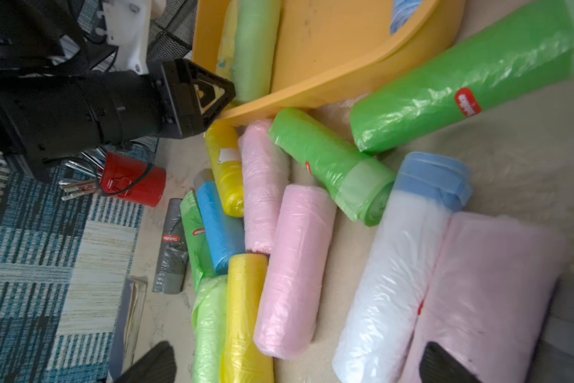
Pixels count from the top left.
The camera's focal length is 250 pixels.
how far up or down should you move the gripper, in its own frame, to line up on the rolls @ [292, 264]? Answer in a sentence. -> The gripper's vertical error to the rolls @ [292, 264], expressed in its own frame, is 42 millimetres down.
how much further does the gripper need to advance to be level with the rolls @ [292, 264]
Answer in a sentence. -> Measured along the approach axis, the fingertips are short of the rolls @ [292, 264] by 111 millimetres.
